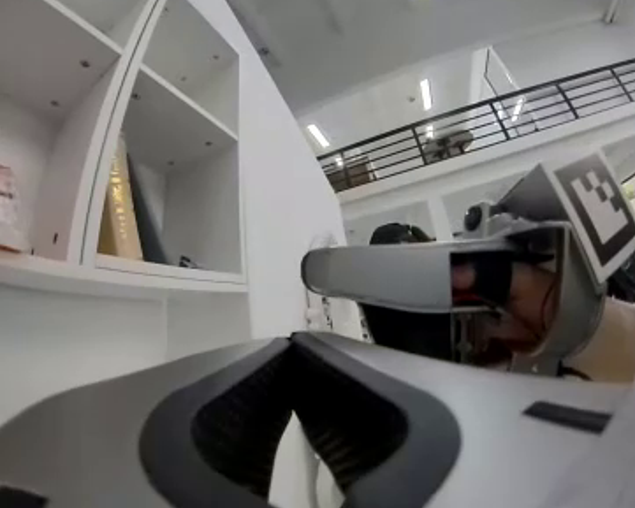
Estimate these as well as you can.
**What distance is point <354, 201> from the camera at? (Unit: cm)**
330.3 centimetres

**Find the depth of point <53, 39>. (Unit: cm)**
17.1 centimetres

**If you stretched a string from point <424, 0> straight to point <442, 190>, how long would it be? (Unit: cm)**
232.4 centimetres

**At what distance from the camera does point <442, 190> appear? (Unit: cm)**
301.3 centimetres

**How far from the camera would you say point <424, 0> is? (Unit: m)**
2.242 metres

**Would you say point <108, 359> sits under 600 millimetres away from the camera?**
yes

